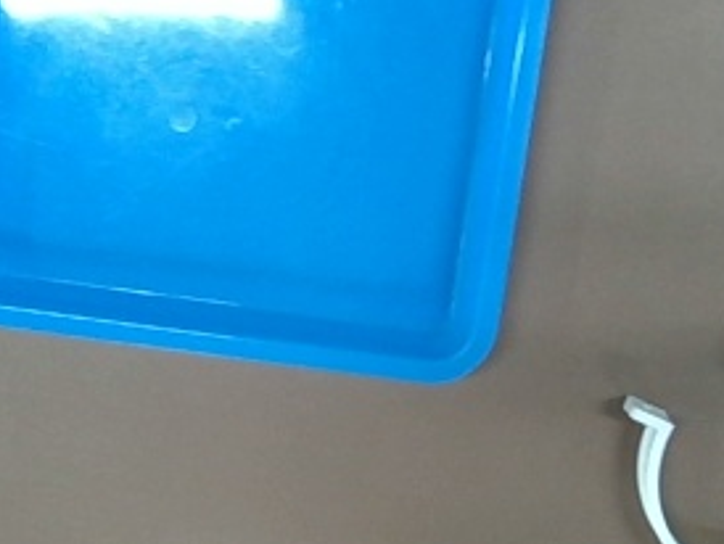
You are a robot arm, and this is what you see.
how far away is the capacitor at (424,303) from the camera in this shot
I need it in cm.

Not in the image.

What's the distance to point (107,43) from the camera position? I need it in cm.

58 centimeters.

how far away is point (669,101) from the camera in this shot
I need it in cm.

59 centimeters.

